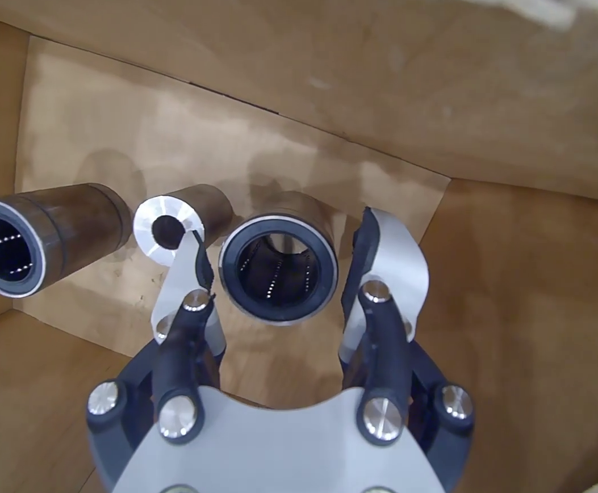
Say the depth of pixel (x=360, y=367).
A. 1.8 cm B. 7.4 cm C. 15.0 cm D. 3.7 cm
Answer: B
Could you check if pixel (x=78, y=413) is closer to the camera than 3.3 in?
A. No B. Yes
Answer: A
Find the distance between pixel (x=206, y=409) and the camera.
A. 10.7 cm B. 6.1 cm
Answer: B
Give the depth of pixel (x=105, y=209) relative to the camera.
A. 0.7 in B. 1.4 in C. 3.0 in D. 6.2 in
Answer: D
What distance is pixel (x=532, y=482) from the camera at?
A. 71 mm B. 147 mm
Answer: A
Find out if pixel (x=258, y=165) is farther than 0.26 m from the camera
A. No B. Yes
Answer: A
